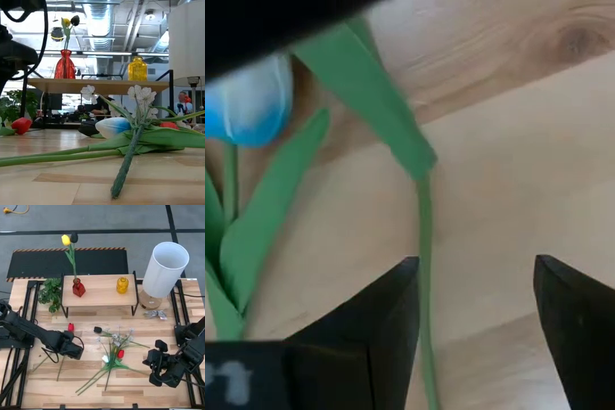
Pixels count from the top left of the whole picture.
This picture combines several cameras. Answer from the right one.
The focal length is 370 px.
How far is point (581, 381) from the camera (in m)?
0.077
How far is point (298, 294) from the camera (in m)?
0.149
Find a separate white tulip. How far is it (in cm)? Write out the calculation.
Location: (242, 101)
Edge pixels: (225, 76), (256, 146)
Apparent size = √((256 − 225)² + (146 − 76)²) = 77 px
True size ≈ 2.1 cm
Depth = focal length × true size ÷ apparent size = 370 × 2.1 ÷ 77 = 10.1 cm
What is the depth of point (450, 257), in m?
0.147
